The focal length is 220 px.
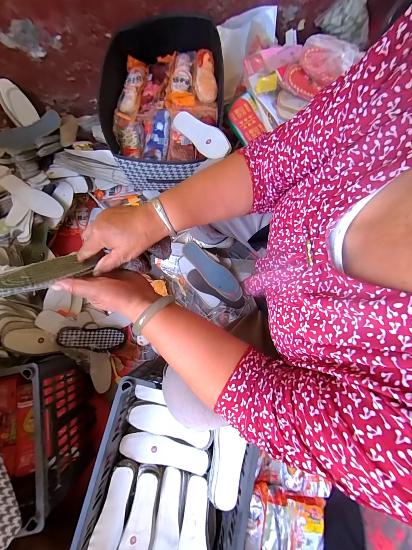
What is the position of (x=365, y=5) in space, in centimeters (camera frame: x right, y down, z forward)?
(70.7, -119.4, 96.6)

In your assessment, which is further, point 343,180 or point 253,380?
point 253,380

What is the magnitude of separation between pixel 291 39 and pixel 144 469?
1.66 meters

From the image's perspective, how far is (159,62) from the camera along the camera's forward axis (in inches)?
28.43

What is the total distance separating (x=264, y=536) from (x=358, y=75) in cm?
107.6

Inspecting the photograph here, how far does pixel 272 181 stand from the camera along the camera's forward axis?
32.5 cm

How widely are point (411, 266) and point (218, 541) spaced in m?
0.83

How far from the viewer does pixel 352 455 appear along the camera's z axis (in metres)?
0.17

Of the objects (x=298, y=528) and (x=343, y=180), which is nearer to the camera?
(x=343, y=180)

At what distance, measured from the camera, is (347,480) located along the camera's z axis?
0.18 m

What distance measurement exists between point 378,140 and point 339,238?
0.284ft

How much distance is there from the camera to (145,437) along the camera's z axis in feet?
1.93

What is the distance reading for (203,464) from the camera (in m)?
0.58

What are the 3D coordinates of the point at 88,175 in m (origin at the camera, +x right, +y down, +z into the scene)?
(-0.401, -0.340, 0.742)

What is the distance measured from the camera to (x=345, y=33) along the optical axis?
1038 mm

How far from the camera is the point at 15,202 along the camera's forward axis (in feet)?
2.37

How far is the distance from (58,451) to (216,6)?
4.904 feet

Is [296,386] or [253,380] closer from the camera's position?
[296,386]

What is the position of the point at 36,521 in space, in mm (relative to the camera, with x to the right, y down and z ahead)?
(-355, 516, 456)

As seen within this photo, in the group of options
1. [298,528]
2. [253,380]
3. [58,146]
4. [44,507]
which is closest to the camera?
[253,380]

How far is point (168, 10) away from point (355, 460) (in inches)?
49.32

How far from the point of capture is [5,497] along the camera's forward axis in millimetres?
447

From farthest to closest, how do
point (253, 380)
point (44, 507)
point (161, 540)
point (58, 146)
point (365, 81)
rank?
1. point (58, 146)
2. point (161, 540)
3. point (44, 507)
4. point (253, 380)
5. point (365, 81)
